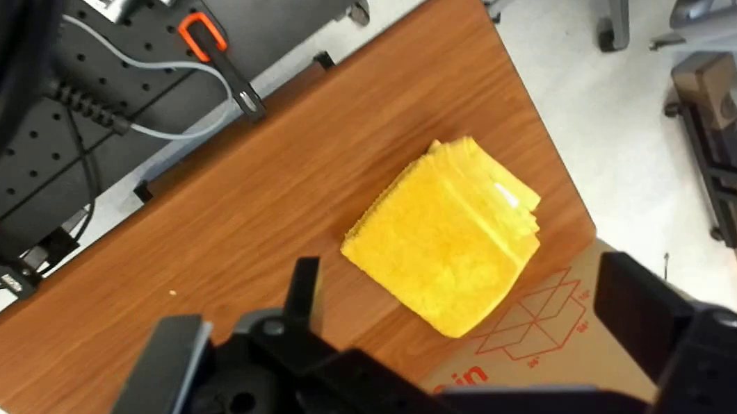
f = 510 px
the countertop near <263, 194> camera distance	49.6 centimetres
